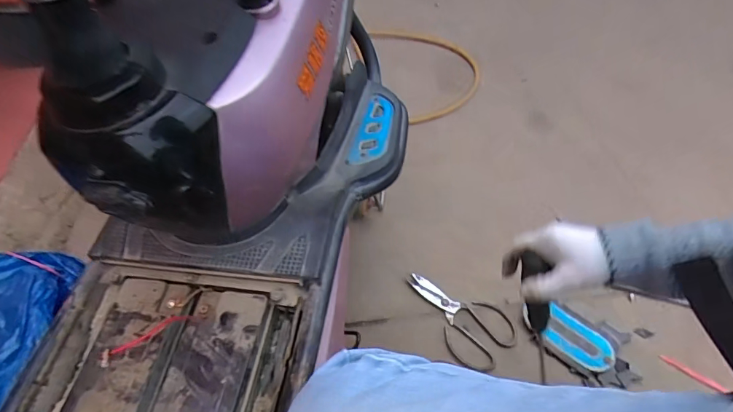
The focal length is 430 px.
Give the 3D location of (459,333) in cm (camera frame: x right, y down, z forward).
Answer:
(15.5, 21.2, 71.7)

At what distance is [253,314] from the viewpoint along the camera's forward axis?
1.343ft

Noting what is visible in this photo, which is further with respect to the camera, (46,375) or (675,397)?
(46,375)

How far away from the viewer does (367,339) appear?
0.72 meters

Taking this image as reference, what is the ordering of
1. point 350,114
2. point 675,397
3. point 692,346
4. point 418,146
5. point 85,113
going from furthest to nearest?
point 418,146 → point 692,346 → point 350,114 → point 675,397 → point 85,113

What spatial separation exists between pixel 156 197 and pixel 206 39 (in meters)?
0.13

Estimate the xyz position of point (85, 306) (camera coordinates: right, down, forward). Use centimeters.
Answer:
(-28.7, 10.2, 43.9)

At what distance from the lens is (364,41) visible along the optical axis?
0.68 meters

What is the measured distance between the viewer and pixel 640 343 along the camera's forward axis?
69.2 cm

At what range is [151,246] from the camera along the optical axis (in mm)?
442

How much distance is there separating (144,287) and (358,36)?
46.6cm

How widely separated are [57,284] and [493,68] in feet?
3.56

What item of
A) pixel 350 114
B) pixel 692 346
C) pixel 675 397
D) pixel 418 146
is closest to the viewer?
pixel 675 397

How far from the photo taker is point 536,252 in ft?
1.49

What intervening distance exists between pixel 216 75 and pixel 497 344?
59.7 cm

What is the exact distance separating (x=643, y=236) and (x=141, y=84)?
0.44m

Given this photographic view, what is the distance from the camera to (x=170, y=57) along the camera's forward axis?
30.9 cm

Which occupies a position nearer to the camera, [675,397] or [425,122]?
[675,397]

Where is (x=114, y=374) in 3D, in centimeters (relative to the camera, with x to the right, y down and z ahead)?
(-22.7, 15.2, 38.6)

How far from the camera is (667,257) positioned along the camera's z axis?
38.6 cm

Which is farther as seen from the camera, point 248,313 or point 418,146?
point 418,146

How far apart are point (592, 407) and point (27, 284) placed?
867mm

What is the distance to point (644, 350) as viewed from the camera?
68.7 centimetres
